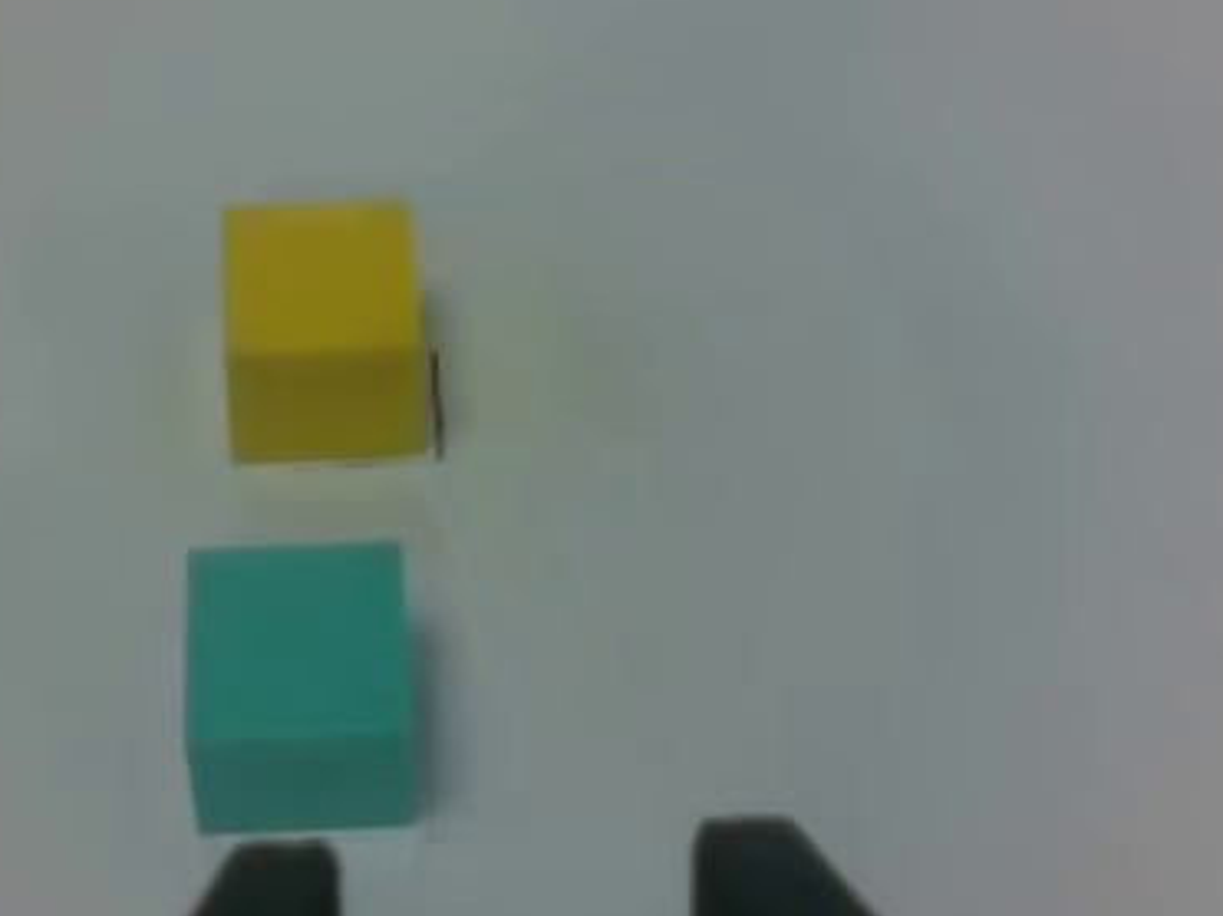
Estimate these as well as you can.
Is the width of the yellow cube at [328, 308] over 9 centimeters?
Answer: no
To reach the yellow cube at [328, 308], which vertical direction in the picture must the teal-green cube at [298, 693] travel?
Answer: up
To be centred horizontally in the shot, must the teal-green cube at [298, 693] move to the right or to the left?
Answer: right
